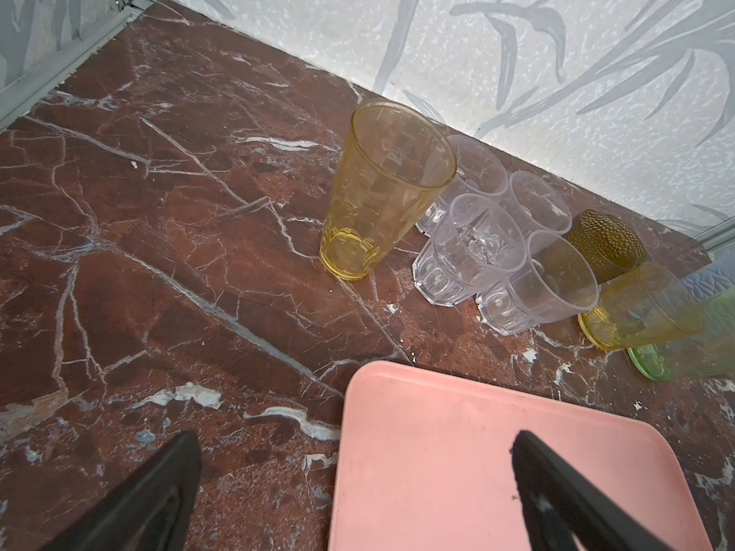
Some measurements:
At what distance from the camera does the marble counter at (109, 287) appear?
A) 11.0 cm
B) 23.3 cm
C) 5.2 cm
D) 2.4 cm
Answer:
B) 23.3 cm
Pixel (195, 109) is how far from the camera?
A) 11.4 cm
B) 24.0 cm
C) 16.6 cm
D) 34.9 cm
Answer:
D) 34.9 cm
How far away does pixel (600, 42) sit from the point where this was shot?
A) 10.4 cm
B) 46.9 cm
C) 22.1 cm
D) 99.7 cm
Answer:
B) 46.9 cm
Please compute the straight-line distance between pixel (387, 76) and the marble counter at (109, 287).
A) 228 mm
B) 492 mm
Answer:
B) 492 mm
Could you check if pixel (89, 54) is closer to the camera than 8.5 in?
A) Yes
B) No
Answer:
B) No
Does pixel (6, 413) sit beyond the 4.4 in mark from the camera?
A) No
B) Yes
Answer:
B) Yes
